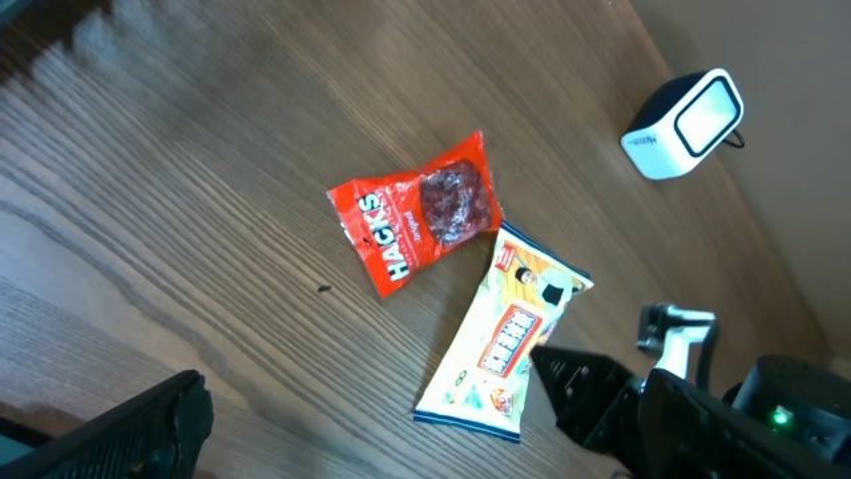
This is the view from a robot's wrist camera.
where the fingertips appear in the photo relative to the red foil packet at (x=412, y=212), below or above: Below.
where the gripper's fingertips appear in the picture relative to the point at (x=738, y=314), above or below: Below.
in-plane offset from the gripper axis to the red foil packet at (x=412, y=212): Left by 0.5 inches, down by 3.3 inches.
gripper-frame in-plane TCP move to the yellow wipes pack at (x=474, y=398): Right by 2.1 inches, down by 12.0 inches.
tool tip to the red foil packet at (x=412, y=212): 12.6 inches.
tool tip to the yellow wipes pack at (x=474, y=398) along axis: 11.4 inches.
